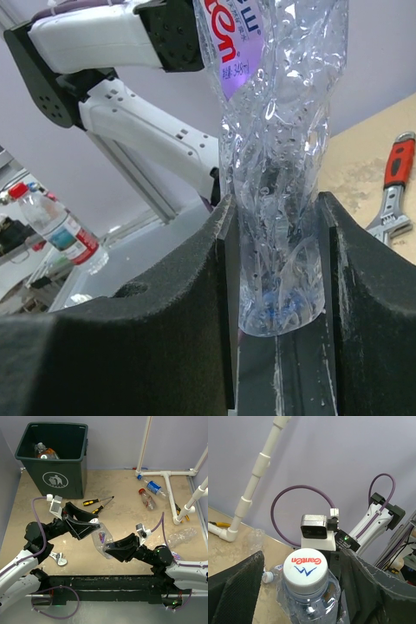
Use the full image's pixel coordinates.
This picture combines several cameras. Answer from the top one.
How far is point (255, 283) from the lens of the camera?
0.134 meters

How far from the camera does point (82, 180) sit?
0.819 m

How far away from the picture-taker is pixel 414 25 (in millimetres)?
572

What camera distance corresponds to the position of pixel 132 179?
753 millimetres

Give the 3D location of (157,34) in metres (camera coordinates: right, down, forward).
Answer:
(-0.046, -0.162, 0.364)

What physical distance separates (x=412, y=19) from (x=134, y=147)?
48.8cm

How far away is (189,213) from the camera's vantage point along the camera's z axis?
767 millimetres

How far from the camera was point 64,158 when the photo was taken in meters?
0.800

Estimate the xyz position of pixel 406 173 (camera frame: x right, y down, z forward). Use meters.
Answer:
(0.254, -0.045, 0.450)

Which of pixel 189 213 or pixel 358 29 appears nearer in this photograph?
pixel 358 29

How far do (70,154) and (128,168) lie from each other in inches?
5.02

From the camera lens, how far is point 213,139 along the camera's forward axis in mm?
493

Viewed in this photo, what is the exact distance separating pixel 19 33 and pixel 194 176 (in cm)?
24.9

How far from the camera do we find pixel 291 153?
0.375ft

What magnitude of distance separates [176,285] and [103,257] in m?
0.755

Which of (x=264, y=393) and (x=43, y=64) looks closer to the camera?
(x=264, y=393)

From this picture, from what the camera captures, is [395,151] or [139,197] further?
[139,197]
